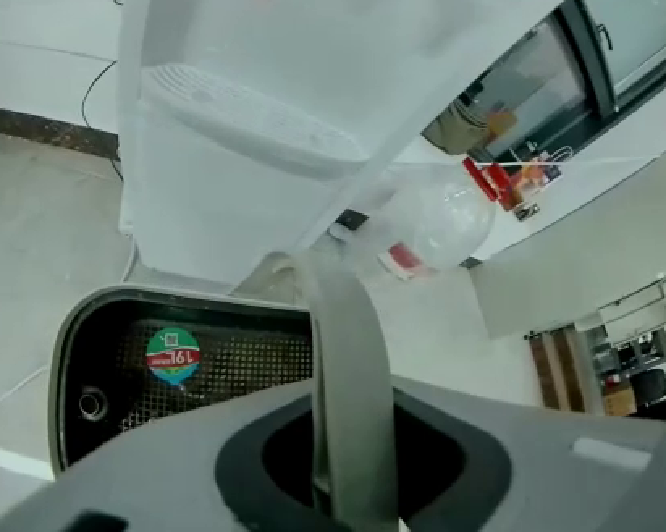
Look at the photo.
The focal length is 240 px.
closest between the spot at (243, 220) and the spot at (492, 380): The spot at (243, 220)
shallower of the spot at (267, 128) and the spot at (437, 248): The spot at (267, 128)
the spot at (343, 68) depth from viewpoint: 18.9 cm
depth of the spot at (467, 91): 89.3 cm
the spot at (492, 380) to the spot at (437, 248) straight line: 86.1 cm
